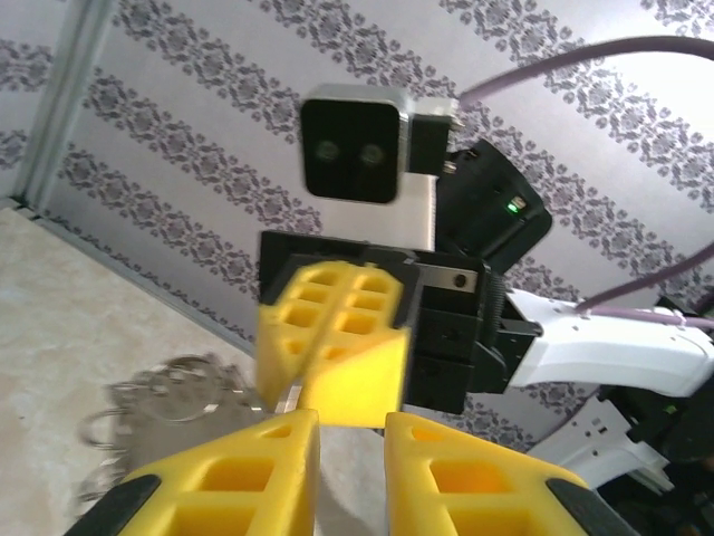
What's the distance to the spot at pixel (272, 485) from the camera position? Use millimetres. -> approx. 63 mm
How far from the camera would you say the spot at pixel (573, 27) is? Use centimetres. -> approx. 57.8 cm
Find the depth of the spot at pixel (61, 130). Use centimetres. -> approx. 69.1 cm
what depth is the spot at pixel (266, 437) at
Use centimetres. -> approx. 7.8 cm
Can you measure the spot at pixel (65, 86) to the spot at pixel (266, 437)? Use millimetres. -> approx. 779 mm
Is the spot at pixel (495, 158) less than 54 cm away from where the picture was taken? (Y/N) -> Y
